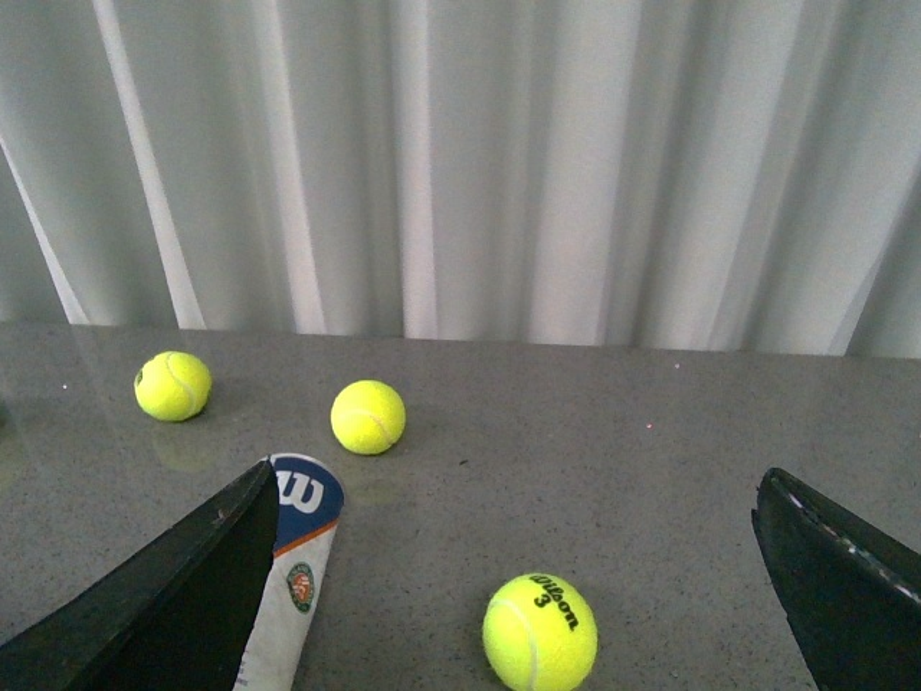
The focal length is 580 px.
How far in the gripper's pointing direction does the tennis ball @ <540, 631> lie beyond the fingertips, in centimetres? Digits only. 11.9
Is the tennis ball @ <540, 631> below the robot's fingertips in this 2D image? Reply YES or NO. YES.
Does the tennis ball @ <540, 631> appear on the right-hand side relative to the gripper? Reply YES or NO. YES.
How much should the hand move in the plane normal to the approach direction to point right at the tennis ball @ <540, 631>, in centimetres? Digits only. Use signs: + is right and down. [3.5, 22.0]
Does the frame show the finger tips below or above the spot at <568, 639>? Above.
